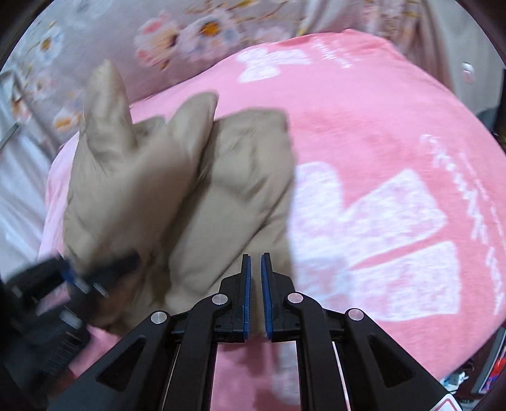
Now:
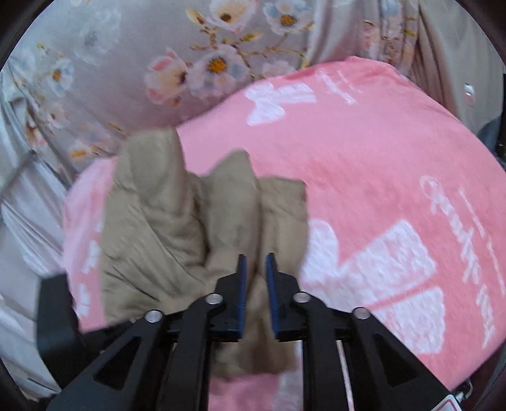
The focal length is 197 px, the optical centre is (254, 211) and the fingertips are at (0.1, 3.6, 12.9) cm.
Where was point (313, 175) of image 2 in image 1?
[310, 122]
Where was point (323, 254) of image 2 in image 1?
[326, 197]
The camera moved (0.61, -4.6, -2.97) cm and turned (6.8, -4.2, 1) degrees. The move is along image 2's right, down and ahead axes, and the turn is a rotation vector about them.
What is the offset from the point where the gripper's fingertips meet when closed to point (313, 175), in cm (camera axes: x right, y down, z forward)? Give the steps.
Match in image 1: (310, 122)
Lens distortion: too large to triangulate
Depth ≈ 30.5 cm
Right of the camera ≈ 9.5 cm
Down from the camera ≈ -5.8 cm
From the fingertips = (right, down, depth) - fingertips = (9.5, -5.8, 30.5) - (0.1, 3.6, 12.9) = (9.4, -9.4, 17.6) cm
Would the fingertips close on that exact spot? no
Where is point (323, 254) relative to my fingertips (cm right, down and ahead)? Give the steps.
Match in image 1: (326, 197)
Lens distortion: too large to triangulate
Depth ≈ 22.2 cm
Right of the camera ≈ 8.3 cm
Down from the camera ≈ 5.2 cm
From the fingertips = (right, down, depth) - fingertips = (8.3, 5.2, 22.2) - (0.1, 3.6, 12.9) = (8.2, 1.6, 9.3) cm
Would the fingertips close on that exact spot? no
